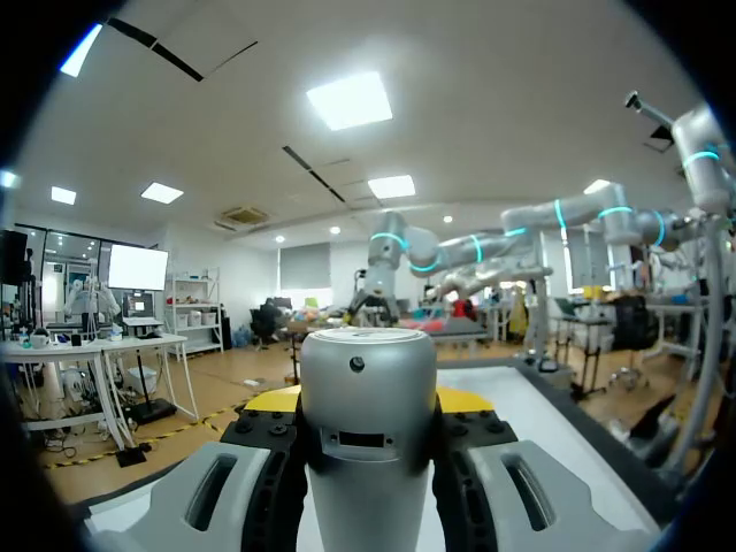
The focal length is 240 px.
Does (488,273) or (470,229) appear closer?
(488,273)

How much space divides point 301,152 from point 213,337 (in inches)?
157.44

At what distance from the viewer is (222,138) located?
1783mm

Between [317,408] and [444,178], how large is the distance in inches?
140.90

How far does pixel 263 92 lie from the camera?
1354 millimetres

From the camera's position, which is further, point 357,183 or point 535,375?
point 357,183

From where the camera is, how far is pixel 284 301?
529.3cm

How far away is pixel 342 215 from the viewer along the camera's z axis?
427.7cm

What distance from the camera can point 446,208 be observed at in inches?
159.66

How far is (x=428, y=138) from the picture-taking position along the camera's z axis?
7.309 ft

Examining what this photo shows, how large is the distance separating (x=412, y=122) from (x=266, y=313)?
4.541 metres

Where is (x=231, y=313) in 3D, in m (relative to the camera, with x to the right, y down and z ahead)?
(-3.078, 0.628, 4.632)

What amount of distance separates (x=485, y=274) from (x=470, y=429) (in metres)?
1.754

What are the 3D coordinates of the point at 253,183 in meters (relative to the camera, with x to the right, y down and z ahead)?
(-1.640, -1.381, 2.839)

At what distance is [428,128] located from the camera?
2048 millimetres

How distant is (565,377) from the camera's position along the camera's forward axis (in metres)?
1.533

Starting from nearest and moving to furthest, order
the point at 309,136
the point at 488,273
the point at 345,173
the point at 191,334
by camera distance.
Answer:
the point at 488,273
the point at 309,136
the point at 345,173
the point at 191,334

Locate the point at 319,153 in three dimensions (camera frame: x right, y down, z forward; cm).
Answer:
(-61.5, -147.7, 242.0)

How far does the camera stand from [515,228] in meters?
0.743

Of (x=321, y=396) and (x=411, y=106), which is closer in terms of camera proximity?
(x=321, y=396)

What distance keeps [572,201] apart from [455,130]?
2.007m

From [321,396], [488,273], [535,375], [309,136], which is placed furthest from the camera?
[309,136]

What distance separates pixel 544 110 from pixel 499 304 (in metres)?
3.600
